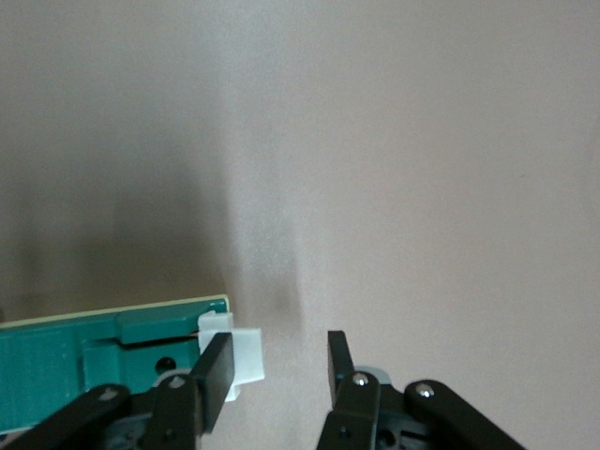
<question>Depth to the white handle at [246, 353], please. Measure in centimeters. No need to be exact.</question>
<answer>15 cm.</answer>
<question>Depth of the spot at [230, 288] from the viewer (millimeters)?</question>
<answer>211 mm.</answer>
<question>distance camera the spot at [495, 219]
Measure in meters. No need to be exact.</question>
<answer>0.26 m.</answer>
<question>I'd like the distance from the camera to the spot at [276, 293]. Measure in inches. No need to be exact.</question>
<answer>9 in.</answer>
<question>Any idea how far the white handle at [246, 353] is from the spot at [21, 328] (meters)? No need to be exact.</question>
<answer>0.11 m.</answer>
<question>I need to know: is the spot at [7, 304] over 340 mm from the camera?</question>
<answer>No.</answer>
